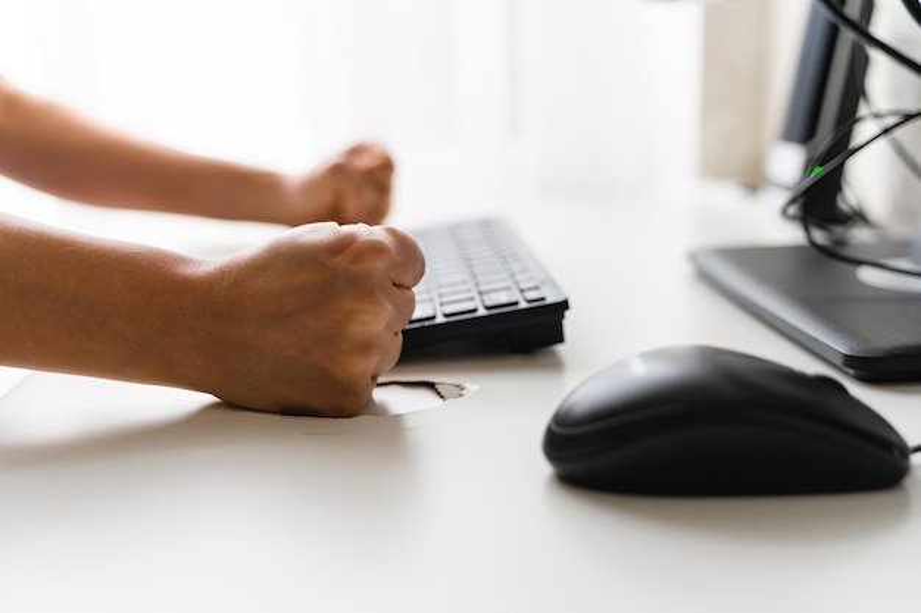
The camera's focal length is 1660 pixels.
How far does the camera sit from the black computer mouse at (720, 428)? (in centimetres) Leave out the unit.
49.8
